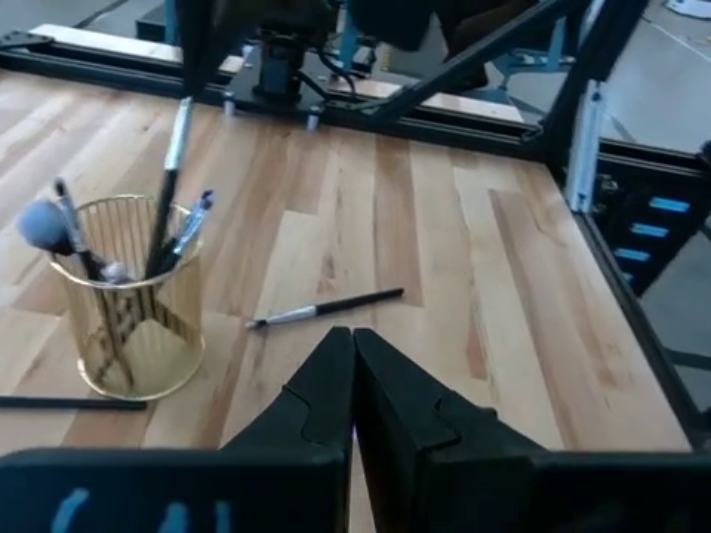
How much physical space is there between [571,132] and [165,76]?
1.681 ft

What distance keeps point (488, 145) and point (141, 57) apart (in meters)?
0.477

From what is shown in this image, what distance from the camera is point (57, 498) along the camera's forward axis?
0.108 ft

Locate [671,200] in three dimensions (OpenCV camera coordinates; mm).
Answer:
(414, -87, 665)

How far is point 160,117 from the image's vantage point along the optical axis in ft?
1.798

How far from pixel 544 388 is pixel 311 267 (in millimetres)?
200

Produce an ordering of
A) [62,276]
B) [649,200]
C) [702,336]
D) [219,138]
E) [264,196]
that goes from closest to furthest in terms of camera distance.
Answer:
[62,276]
[264,196]
[219,138]
[649,200]
[702,336]

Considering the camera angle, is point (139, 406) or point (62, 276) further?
point (139, 406)

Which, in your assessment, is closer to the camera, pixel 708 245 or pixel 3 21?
pixel 708 245

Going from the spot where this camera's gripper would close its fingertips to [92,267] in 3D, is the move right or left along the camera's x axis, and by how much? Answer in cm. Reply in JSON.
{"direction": "left", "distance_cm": 13.5}

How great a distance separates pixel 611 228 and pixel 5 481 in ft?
2.506

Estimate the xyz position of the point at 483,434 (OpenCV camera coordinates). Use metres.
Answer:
(0.016, 0.022, 0.063)

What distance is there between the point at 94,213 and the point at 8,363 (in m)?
0.114

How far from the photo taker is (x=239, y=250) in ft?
1.320

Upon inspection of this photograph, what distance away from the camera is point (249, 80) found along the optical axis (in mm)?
608

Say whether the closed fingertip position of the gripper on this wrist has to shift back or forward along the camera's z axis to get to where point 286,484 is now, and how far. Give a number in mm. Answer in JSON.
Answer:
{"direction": "back", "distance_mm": 75}

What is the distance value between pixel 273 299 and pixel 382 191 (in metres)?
0.202

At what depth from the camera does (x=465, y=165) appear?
0.597m

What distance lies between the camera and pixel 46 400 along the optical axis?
10.54 inches

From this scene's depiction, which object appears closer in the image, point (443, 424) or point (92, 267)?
point (443, 424)

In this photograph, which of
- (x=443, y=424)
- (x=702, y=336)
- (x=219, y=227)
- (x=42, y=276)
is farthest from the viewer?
(x=702, y=336)

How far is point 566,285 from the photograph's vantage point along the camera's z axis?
1.494 ft

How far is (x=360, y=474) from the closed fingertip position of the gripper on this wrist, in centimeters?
19.7

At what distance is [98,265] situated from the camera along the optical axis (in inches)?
9.46

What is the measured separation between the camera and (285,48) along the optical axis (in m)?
0.567

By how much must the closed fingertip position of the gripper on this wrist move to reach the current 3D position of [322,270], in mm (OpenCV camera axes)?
(-30, -17, 295)

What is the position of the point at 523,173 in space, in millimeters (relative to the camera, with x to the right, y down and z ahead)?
(204, -114, 608)
